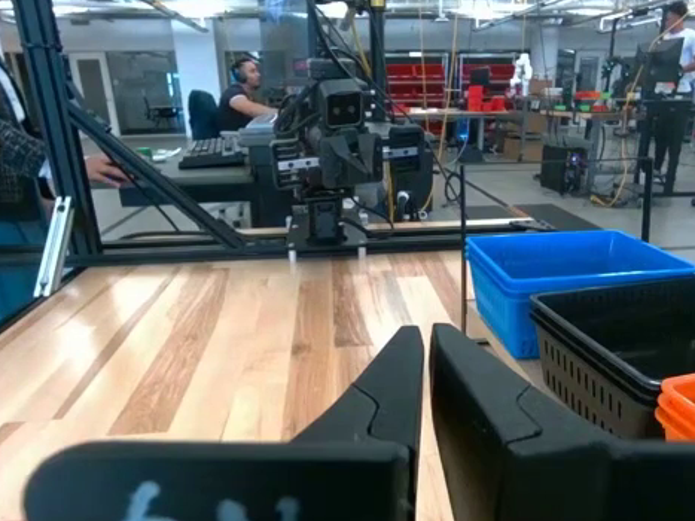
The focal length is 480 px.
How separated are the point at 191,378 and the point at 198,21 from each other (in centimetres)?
384.9

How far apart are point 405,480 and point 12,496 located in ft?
1.308

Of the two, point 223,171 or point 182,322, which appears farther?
point 223,171

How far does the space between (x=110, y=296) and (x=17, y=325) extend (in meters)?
0.105

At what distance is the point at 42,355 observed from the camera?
0.513 meters

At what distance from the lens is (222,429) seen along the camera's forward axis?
38.3 cm

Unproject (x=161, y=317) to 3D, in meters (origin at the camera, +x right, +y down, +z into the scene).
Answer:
(-0.219, 0.068, 0.586)

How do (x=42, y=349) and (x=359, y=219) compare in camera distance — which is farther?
(x=359, y=219)

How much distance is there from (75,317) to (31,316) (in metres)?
0.057

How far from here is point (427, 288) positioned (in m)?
0.631

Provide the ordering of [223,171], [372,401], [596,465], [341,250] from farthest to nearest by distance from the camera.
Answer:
[223,171] > [341,250] > [372,401] > [596,465]

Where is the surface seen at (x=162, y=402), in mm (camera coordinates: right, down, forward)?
(-157, 121, 420)

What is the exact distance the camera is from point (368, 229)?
834mm

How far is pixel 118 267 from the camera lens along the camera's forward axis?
766 mm

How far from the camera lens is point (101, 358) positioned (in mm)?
499

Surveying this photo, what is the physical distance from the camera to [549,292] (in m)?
0.326

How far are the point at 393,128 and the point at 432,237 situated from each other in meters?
0.264

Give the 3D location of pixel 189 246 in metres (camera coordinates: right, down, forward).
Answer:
(-0.259, -0.023, 0.817)

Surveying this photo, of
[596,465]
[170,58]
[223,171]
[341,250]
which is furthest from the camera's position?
[170,58]

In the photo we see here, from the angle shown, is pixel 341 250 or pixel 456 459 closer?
pixel 456 459

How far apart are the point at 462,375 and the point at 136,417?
1.286 feet

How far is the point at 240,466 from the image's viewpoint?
0.113 feet

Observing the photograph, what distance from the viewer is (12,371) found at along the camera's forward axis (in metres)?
0.483
